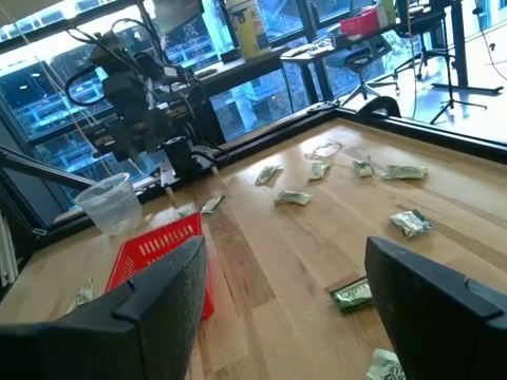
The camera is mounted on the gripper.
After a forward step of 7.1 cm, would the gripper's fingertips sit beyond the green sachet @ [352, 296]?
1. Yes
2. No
2
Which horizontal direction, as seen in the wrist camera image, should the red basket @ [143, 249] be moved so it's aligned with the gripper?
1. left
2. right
2
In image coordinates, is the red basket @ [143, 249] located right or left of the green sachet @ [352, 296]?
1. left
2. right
1
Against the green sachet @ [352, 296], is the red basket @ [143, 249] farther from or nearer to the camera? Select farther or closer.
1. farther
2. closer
1
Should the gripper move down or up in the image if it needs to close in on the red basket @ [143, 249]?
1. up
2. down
2
